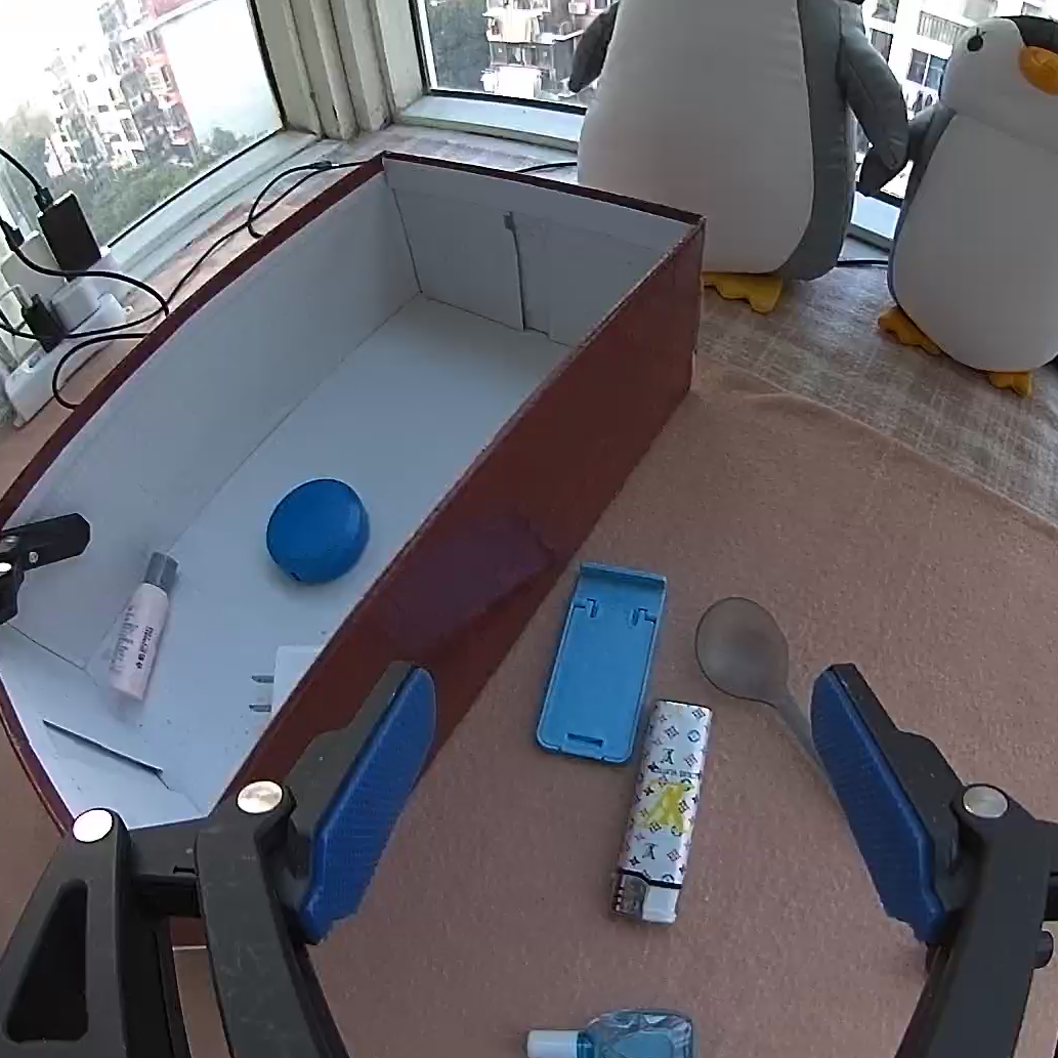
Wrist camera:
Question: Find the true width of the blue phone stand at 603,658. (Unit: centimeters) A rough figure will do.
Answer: That'd be about 4 cm.

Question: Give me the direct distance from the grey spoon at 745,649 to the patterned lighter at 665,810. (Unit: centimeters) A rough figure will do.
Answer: Around 7 cm, point to point.

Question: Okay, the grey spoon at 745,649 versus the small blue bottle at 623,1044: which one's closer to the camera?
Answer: I'd say the small blue bottle.

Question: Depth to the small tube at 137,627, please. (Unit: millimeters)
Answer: 226 mm or so.

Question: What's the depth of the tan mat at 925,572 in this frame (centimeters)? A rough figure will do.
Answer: Approximately 26 cm.

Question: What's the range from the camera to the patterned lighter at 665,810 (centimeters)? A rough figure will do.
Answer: Roughly 20 cm from the viewpoint.

